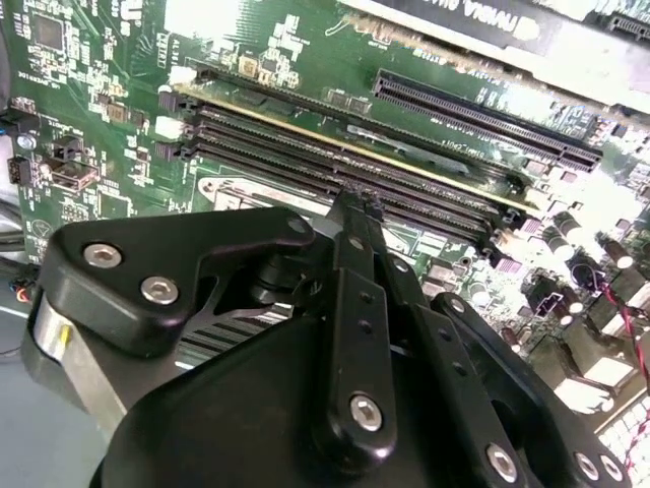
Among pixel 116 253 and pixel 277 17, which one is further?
pixel 277 17

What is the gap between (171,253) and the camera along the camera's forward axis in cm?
8.1

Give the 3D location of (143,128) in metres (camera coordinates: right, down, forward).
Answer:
(-0.079, -0.050, 0.176)

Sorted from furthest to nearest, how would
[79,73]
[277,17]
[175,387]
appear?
[79,73]
[277,17]
[175,387]

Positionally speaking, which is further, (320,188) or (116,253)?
(320,188)

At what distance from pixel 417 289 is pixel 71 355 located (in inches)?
3.32

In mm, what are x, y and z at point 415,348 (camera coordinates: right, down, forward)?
(21, 24, 90)

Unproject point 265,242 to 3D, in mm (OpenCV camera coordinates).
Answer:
(-14, 0, 100)

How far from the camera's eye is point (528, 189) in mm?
152

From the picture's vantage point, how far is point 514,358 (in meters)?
0.104

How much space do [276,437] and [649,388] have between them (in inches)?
6.78

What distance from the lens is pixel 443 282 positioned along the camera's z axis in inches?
7.48

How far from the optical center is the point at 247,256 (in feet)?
0.318

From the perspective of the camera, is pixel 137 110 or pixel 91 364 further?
pixel 137 110

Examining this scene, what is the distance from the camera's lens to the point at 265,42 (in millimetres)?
152

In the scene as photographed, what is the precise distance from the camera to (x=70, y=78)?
0.169 metres

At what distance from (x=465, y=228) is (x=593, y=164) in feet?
0.176

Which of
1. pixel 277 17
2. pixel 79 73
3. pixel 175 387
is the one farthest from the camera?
pixel 79 73

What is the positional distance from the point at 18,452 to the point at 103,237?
0.179m

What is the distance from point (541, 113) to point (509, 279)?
0.257ft

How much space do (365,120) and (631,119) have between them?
9.1cm

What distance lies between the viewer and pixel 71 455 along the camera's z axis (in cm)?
19.1

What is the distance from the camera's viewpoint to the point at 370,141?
0.475 feet
